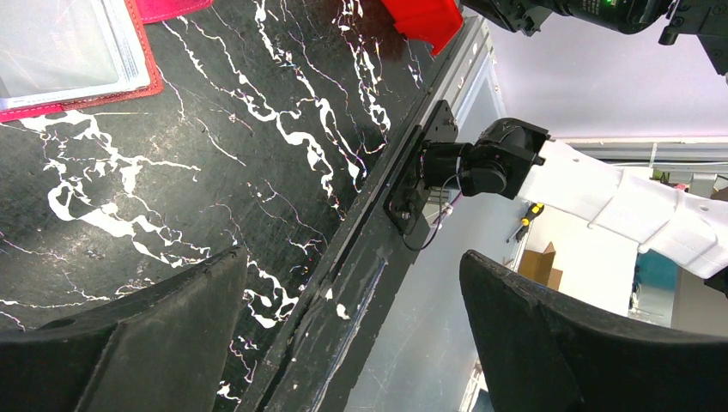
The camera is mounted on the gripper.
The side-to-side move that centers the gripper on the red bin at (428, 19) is 8.3cm right.
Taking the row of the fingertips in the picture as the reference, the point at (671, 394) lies below it.
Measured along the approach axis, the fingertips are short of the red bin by 35.1cm.
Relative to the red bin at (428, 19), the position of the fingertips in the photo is lower.
